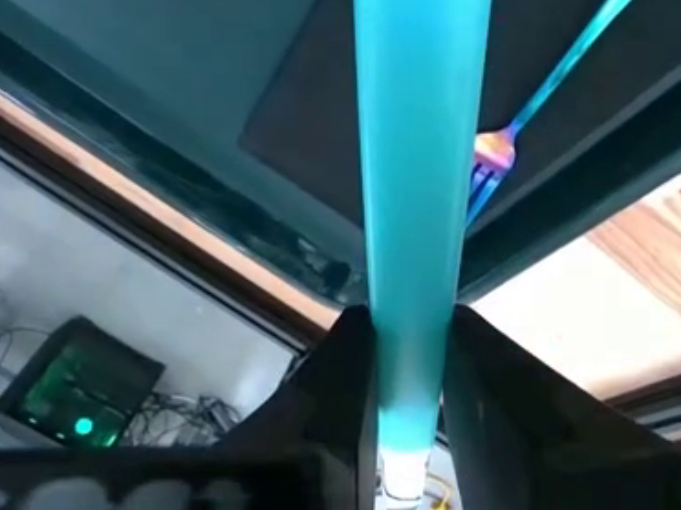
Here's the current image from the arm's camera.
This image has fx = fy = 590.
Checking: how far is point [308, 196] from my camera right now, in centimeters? roughly 32.2cm
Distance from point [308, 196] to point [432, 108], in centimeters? roughly 25.4cm
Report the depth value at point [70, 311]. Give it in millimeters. roughly 2597mm
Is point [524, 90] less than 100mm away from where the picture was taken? no
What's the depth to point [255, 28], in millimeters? roughly 256mm
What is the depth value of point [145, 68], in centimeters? roughly 29.6cm
